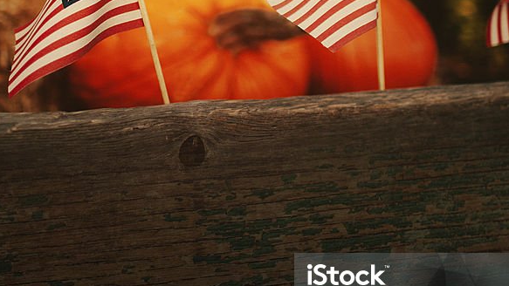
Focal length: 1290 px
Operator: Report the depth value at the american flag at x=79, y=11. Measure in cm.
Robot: 113.4cm
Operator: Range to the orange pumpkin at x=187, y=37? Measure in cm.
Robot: 131.4cm
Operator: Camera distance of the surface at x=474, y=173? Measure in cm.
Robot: 114.3cm
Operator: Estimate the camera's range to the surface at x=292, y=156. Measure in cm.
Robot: 112.0cm
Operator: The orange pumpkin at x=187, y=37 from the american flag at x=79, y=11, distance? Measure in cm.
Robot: 20.3cm
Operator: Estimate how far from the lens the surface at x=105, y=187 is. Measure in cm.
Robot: 109.7cm
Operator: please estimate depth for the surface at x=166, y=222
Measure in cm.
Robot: 110.6cm
